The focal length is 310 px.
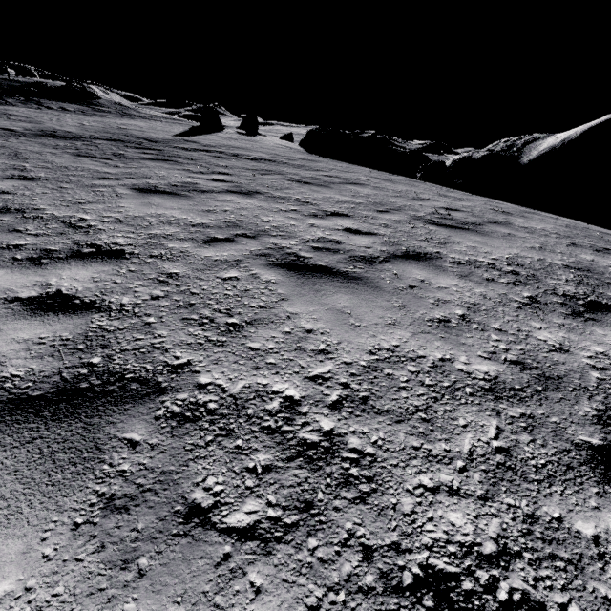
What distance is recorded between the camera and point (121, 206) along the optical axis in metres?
4.82

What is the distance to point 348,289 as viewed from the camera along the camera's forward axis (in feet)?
10.7

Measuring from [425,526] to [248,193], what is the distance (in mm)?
6584

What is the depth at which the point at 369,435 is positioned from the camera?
172 cm

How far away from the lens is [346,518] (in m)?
1.34

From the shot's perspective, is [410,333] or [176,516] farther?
[410,333]

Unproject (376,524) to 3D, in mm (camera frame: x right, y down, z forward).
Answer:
(311, 957, 1335)

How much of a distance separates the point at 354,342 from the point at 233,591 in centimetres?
168

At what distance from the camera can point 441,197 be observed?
9.80 m

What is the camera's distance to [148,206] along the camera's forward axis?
16.4 ft

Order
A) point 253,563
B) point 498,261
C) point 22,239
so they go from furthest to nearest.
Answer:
point 498,261 > point 22,239 > point 253,563

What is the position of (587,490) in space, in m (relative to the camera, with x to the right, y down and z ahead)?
(1.47, 0.96, 1.59)

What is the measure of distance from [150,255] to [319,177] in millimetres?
7519

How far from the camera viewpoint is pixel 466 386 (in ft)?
7.11

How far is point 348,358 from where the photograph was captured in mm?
2279

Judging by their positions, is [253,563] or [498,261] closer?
[253,563]

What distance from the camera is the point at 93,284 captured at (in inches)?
109

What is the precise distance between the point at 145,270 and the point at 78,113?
22198 millimetres

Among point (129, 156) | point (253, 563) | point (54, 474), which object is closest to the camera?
point (253, 563)

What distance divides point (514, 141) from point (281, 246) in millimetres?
24203

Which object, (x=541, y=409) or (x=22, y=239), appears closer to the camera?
(x=541, y=409)

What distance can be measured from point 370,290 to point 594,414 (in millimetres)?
1967

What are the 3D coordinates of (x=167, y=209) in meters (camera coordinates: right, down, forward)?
(-2.24, -1.56, 4.97)
